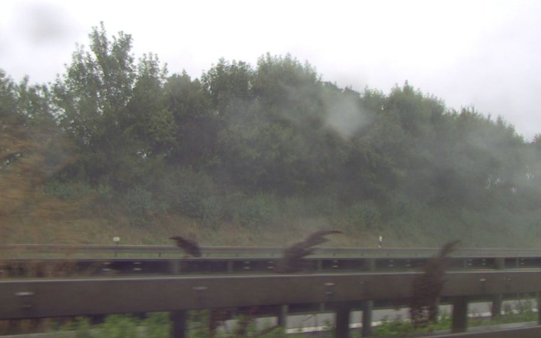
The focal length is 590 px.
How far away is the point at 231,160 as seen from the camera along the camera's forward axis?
3599 centimetres

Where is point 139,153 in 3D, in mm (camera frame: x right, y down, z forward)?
(-7251, -856, 32185)

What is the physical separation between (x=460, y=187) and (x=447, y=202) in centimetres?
255

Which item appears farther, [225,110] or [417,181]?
[417,181]

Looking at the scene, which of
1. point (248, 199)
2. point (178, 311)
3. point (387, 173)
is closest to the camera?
point (178, 311)

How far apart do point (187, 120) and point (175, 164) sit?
2.58 meters

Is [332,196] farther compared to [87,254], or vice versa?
[332,196]

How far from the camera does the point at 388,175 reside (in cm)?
4678

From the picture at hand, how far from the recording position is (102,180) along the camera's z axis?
29701 millimetres

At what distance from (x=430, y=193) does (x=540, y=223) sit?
34.9 ft

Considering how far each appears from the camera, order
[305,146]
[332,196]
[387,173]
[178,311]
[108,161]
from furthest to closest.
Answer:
[387,173], [332,196], [305,146], [108,161], [178,311]

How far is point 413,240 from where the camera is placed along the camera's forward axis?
3928 cm

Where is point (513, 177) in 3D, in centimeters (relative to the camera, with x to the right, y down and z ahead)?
(2146, 91, 5559)

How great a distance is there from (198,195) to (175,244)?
26.0m

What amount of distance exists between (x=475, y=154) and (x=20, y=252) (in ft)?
156

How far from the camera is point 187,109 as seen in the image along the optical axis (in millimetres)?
35019

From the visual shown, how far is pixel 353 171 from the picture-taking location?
41928mm

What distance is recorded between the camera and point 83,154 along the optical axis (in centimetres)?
2934

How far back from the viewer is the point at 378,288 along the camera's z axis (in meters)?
4.20

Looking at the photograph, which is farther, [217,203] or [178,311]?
[217,203]

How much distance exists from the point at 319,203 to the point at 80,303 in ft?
114

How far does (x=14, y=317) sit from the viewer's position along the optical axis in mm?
2681

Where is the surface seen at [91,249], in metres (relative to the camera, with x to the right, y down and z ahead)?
(-1.05, 0.45, 3.33)
